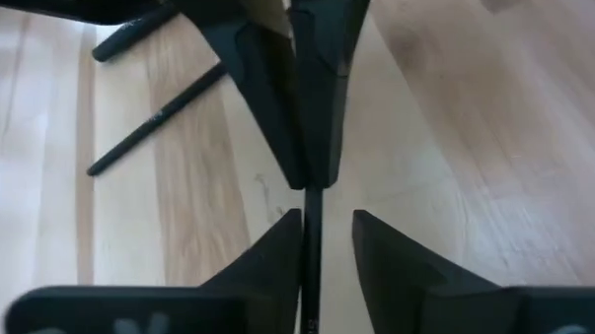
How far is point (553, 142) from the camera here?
11.1 cm

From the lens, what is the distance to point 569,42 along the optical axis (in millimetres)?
119

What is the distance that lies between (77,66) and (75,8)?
0.166 m

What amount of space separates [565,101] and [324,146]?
0.299ft

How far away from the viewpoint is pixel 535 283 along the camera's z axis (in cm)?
10.0

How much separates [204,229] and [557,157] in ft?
0.462

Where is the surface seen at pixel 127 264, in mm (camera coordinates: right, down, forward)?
(-83, 48, 155)

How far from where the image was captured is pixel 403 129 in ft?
0.428

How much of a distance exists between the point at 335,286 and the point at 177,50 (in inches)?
6.42

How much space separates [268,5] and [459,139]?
0.277 ft

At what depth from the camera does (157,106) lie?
0.603 feet

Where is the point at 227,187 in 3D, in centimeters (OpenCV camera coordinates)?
(-3.3, 1.0, 15.0)

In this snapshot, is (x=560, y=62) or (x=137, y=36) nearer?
(x=560, y=62)

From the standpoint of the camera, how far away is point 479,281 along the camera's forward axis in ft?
0.201

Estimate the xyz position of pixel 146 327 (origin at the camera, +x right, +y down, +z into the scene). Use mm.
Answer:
(-17, 19, 37)

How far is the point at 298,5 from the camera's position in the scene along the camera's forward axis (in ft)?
0.268

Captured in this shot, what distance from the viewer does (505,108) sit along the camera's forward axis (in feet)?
0.393

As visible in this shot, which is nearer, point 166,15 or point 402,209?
point 402,209

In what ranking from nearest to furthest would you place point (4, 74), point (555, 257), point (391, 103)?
point (555, 257) < point (391, 103) < point (4, 74)

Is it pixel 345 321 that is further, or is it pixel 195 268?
pixel 195 268

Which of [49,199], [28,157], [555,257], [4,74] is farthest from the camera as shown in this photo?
[4,74]

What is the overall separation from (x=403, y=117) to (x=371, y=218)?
0.179ft

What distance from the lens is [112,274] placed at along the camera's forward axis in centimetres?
15.6
